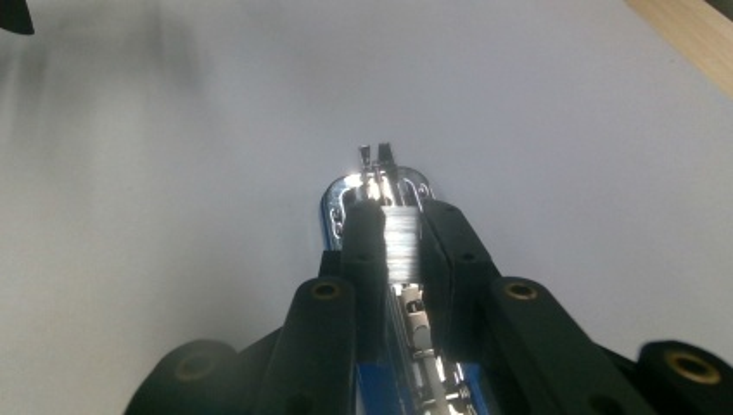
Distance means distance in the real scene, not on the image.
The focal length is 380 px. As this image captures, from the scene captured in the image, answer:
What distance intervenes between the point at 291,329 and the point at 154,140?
21.0 centimetres

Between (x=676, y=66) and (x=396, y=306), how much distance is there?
0.27 m

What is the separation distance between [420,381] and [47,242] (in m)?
0.20

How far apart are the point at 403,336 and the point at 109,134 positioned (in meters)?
0.22

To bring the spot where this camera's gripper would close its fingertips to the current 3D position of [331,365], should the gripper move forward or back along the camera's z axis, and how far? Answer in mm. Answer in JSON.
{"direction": "back", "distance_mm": 59}

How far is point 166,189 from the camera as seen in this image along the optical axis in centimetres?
20.6

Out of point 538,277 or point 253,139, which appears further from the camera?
point 253,139

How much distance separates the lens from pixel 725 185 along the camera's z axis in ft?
0.65

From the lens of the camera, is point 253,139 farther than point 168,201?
Yes

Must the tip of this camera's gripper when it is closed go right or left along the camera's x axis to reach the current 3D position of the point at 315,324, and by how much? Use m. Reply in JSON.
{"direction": "left", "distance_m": 0.017}

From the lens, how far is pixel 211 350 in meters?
0.06

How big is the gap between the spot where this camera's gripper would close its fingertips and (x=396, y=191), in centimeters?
5.2

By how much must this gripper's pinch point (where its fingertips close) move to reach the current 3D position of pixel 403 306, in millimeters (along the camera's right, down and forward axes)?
(4, 27, 13)

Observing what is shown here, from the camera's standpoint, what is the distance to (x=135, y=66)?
0.862ft

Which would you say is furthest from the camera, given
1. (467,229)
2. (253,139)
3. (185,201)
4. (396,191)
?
(253,139)

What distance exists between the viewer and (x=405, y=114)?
23.2 cm

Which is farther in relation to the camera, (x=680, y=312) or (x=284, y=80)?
(x=284, y=80)

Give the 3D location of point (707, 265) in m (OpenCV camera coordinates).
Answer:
(0.161, 0.028, 0.176)

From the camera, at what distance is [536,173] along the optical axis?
20.7 centimetres

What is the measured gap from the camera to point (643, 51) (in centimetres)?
26.0

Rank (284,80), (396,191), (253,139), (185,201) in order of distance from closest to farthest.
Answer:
(396,191)
(185,201)
(253,139)
(284,80)

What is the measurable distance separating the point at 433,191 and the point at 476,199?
2.3 cm

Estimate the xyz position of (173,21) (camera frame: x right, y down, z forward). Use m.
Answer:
(-0.150, -0.145, 0.291)

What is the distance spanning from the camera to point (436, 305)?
0.08 m

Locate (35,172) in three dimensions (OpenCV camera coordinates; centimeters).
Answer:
(-19.0, -2.0, 21.5)

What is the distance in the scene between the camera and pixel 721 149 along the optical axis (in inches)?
8.34

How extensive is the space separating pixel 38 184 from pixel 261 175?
126 mm
